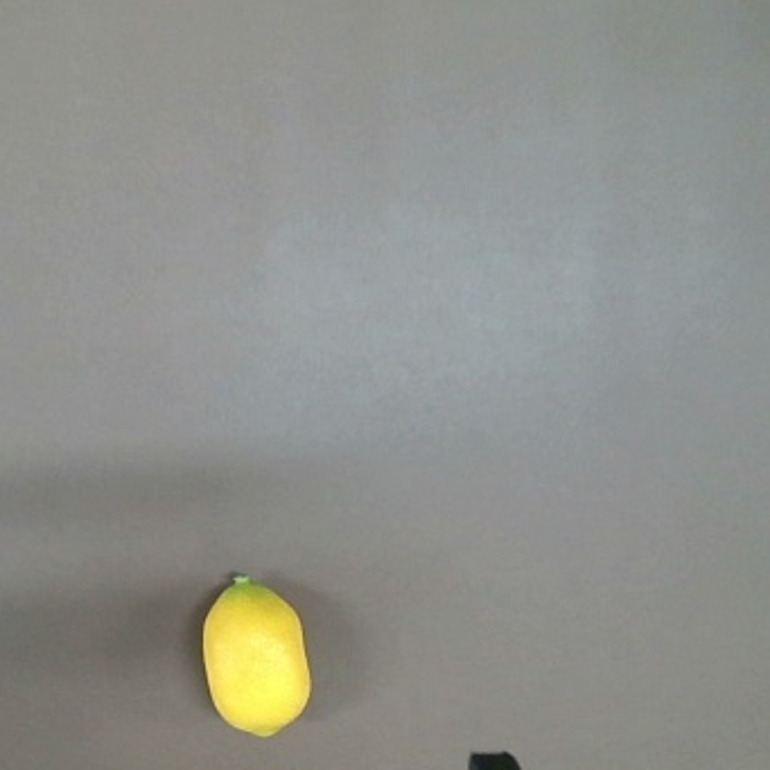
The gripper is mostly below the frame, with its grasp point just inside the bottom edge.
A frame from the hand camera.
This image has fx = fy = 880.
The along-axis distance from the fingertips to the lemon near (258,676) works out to 30.7 centimeters.
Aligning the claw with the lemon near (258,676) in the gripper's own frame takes 0.6 centimeters right and 10.1 centimeters down.
